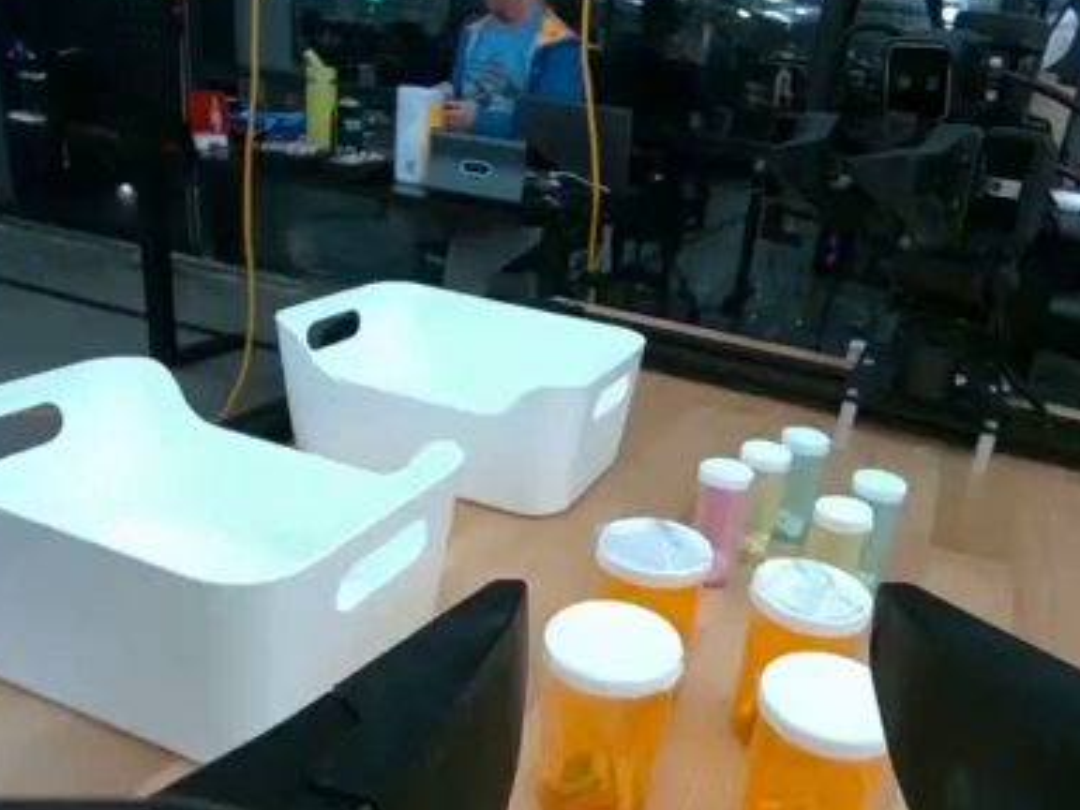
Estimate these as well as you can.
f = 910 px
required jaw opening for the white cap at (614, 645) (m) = 0.045
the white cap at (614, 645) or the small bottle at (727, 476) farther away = small bottle
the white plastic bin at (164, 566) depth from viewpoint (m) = 0.282
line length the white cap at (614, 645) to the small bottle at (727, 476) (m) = 0.171
